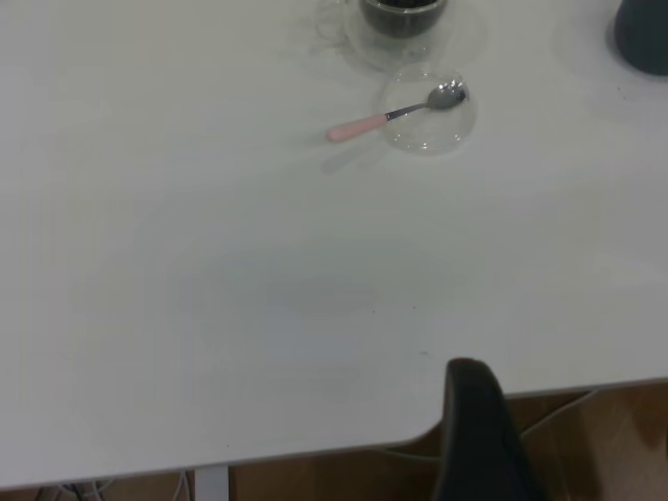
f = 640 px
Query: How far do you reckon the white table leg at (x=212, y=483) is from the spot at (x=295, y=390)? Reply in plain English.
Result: approx 86.8 cm
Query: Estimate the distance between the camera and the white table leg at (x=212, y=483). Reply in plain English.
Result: Looks like 123.3 cm.
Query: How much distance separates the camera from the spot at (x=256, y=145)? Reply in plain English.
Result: It's 54.8 cm away.
